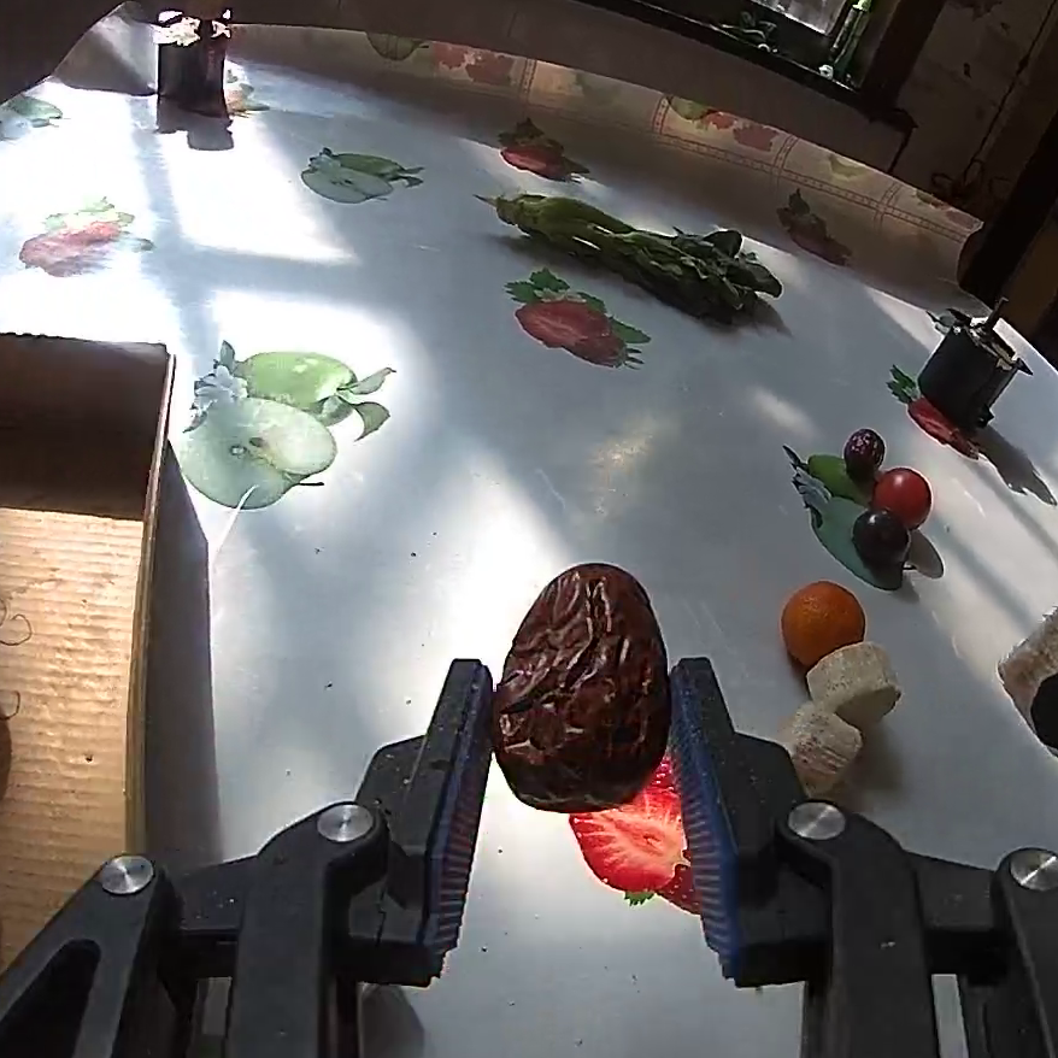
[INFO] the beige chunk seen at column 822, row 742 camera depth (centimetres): 20
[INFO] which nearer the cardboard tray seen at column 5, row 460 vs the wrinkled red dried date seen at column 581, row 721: wrinkled red dried date
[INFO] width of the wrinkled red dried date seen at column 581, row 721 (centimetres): 3
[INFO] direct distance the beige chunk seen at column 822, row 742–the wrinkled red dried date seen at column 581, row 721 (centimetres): 13
